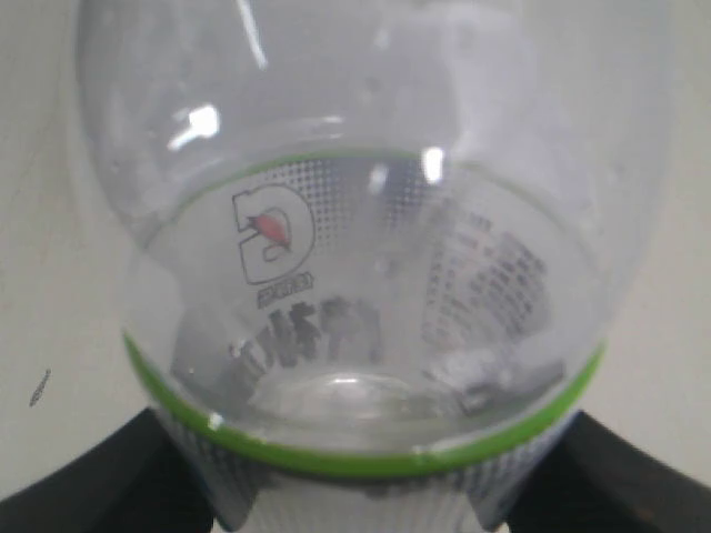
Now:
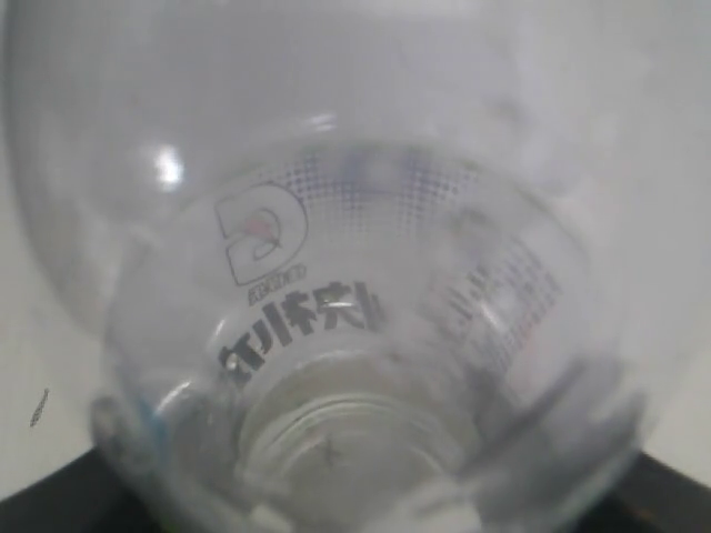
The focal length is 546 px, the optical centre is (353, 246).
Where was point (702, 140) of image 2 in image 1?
[708, 178]
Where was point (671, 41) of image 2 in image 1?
[684, 78]
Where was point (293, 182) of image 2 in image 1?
[303, 187]
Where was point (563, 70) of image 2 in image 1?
[578, 97]
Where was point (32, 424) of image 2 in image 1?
[32, 404]
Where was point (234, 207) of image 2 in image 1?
[247, 203]
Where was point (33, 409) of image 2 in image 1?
[32, 388]
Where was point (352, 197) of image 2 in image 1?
[364, 203]
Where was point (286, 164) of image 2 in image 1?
[300, 165]
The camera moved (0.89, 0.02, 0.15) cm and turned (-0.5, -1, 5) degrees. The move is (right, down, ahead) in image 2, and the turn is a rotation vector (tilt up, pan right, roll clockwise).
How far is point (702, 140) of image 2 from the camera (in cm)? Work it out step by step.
In image 1: (708, 178)
Lens distortion: small
Corrected for the turn = (708, 178) rotated by (0.5, 1, -5) degrees = (715, 141)
Parallax in x = 715 - 702 = 13 px
Pixels from centre = 715 - 353 = 362 px
Depth = (focal length * move right - pixels from centre * move ahead) / parallax = (546 * 0.89 - 362 * 0.15) / 13 = (485.94 - 54.3) / 13 = 431.64 / 13 = 33.2 cm
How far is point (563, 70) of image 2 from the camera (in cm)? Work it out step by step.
In image 1: (578, 97)
Lens distortion: small
Corrected for the turn = (578, 97) rotated by (0.5, 1, -5) degrees = (576, 71)
Parallax in x = 576 - 563 = 13 px
Pixels from centre = 576 - 353 = 223 px
Depth = (focal length * move right - pixels from centre * move ahead) / parallax = (546 * 0.89 - 223 * 0.15) / 13 = (485.94 - 33.45) / 13 = 452.49 / 13 = 34.8 cm
